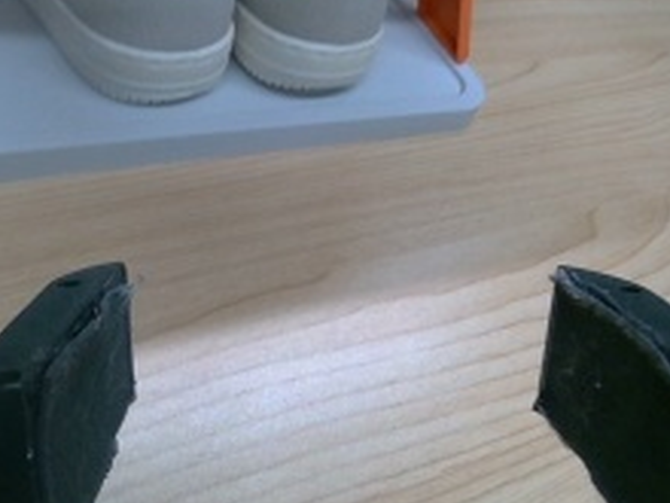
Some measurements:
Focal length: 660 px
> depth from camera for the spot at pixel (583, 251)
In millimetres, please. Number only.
274
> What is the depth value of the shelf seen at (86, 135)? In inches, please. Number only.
8.4
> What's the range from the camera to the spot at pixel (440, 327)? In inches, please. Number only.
8.9
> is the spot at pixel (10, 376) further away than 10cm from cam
no
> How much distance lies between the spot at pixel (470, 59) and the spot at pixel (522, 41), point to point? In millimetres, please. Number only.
50
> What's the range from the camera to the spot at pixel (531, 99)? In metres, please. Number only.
0.337
